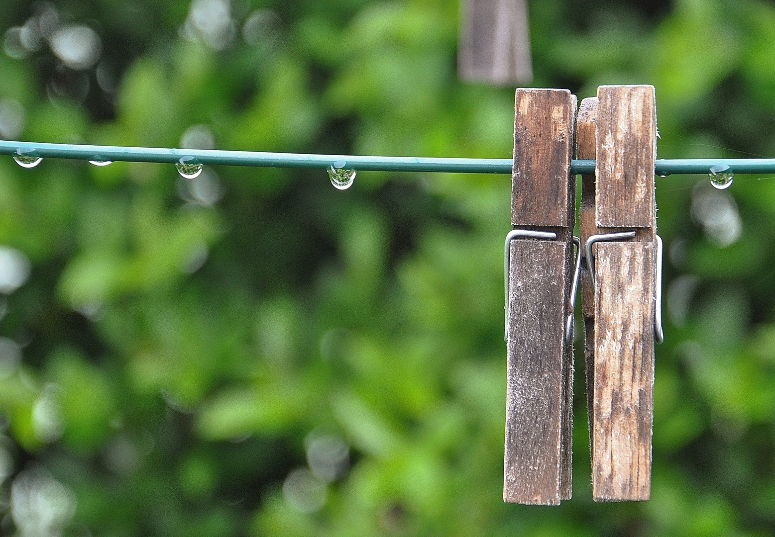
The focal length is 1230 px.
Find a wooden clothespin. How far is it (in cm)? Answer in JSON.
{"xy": [540, 300], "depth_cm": 21.5}
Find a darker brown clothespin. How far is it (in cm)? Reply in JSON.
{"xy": [620, 286], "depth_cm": 21.2}
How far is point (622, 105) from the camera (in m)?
0.21
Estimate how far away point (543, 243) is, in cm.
21.5
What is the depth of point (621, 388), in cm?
21.0
